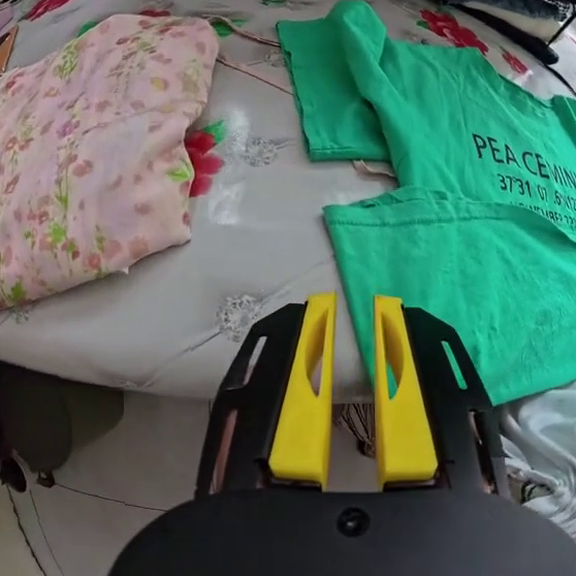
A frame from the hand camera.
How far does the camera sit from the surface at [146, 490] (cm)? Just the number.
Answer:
87.6
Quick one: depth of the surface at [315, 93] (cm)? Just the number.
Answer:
26.1
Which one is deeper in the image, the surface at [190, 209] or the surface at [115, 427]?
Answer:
surface at [115, 427]
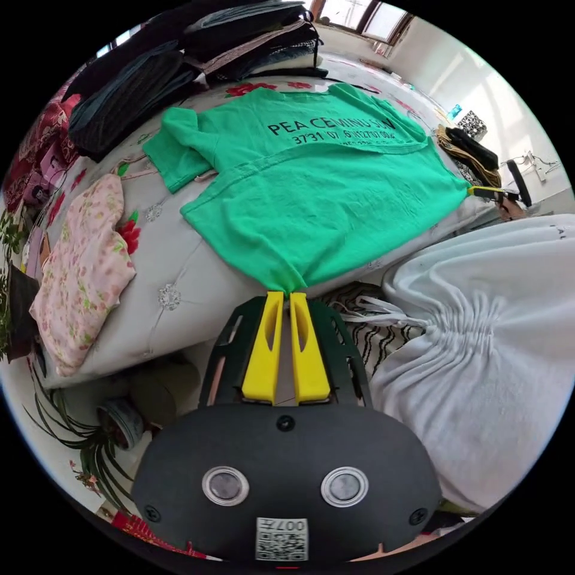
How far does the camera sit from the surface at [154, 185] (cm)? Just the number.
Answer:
20.5
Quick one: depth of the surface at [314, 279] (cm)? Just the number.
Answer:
20.0
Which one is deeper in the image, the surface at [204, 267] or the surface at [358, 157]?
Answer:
surface at [358, 157]
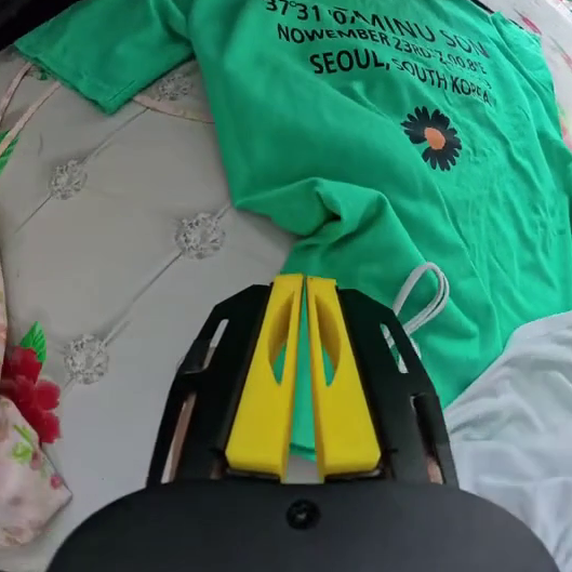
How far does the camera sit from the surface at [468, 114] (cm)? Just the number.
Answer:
27.8
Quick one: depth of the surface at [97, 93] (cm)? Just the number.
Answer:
20.6
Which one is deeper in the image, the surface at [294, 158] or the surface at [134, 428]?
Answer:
surface at [294, 158]
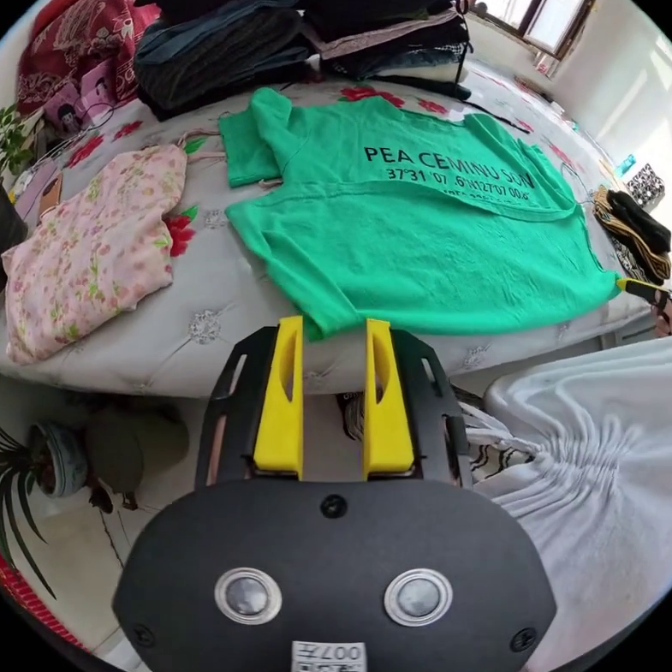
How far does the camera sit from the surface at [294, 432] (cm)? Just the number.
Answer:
7.1
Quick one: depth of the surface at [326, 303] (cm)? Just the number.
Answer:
22.1
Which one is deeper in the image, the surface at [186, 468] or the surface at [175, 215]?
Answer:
surface at [186, 468]
